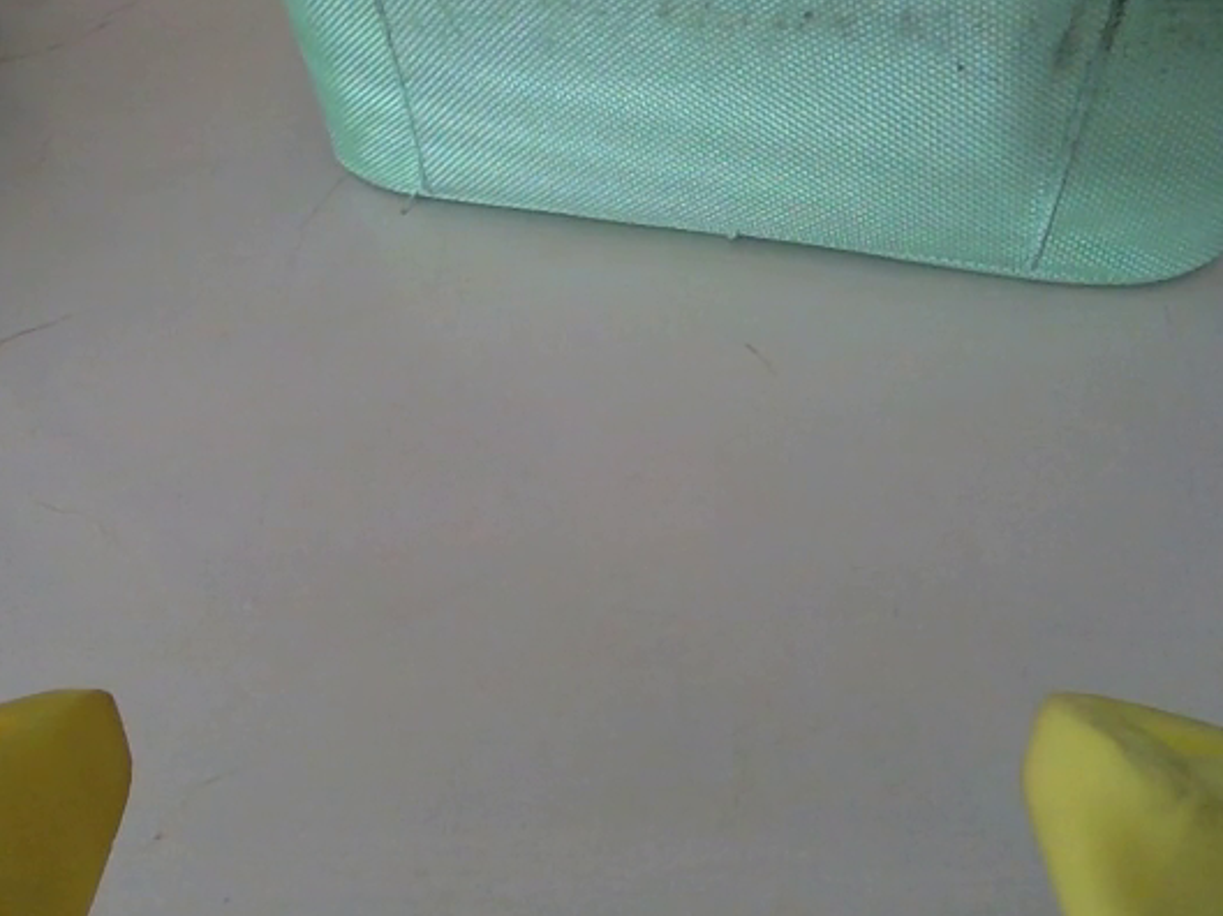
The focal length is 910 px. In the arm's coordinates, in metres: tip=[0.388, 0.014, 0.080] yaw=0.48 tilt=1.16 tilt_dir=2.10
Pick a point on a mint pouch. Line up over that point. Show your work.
Mint pouch: at (752, 70)
Spot straight below the gripper: (617, 889)
Offset right in the image ≈ 0.037 m
Offset up in the image ≈ 0.147 m
Image right, in the arm's axes = (cos(yaw), sin(yaw)) = (cos(0.48), sin(0.48)) = (0.887, 0.462)
Image up, in the arm's axes = (-sin(yaw), cos(yaw)) = (-0.462, 0.887)
Move = offset right × image right + offset up × image up = 0.037 × (0.887, 0.462) + 0.147 × (-0.462, 0.887) = (-0.035, 0.147) m
New position = tip + move = (0.388, 0.014) + (-0.035, 0.147) = (0.353, 0.161) m
Length of the move = √((-0.035)² + 0.147²) = 0.151 m
Lined up before moving (within 0.02 m)? 0.151 ≥ 0.02, so no
